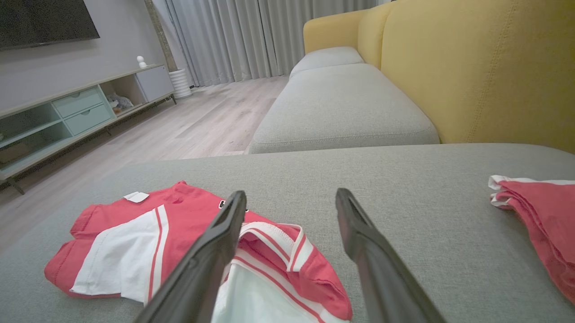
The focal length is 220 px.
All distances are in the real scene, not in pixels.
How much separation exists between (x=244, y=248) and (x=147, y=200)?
275 mm

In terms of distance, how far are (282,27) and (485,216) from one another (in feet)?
12.199

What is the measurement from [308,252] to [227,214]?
12.6 cm

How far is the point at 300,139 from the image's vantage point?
64.4 cm

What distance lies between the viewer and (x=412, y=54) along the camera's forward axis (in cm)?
83.5

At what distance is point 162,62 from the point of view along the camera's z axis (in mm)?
3040

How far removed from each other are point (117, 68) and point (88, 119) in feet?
3.182

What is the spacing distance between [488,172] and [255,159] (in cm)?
42.4

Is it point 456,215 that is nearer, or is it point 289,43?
point 456,215

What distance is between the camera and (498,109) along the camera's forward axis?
1.541ft

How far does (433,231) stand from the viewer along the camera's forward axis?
0.853ft

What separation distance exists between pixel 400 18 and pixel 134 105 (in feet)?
8.833

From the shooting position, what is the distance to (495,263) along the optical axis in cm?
21.9

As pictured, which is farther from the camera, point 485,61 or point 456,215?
point 485,61

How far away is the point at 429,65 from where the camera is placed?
0.691m

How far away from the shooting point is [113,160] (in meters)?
1.632

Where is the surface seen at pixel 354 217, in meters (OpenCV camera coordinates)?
(0.026, 0.015, 0.087)

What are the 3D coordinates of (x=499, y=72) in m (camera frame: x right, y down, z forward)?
(0.440, -0.224, 0.439)

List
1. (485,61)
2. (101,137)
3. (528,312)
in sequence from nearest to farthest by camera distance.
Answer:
1. (528,312)
2. (485,61)
3. (101,137)

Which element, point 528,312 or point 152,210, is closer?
point 528,312

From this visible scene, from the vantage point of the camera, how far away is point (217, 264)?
0.243 ft

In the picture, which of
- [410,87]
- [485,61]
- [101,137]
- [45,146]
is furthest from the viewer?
[101,137]

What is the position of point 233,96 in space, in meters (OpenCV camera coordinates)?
(-0.679, -1.040, 2.758)
